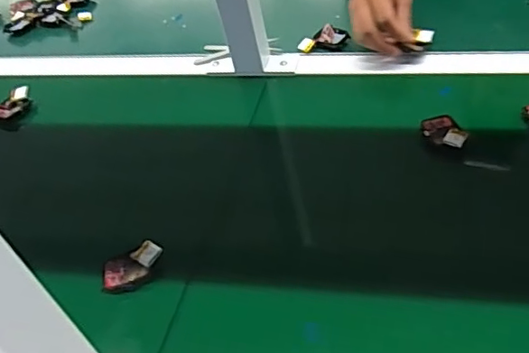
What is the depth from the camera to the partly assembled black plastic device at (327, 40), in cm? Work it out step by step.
Edge pixels: (301, 39), (351, 37)
Real size across the line of sight ≈ 6.7 cm
Size in the image = √((351 − 301)² + (39 − 37)²) = 50 px
Focal length ≈ 530 px
Distance from the camera = focal length × real size / size in the image = 530 × 6.7 / 50 = 71.0 cm
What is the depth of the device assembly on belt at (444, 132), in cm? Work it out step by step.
Edge pixels: (420, 133), (468, 133)
Real size across the line of sight ≈ 5.0 cm
Size in the image = 468 − 420 = 48 px
Distance from the camera = focal length × real size / size in the image = 530 × 5.0 / 48 = 55.2 cm
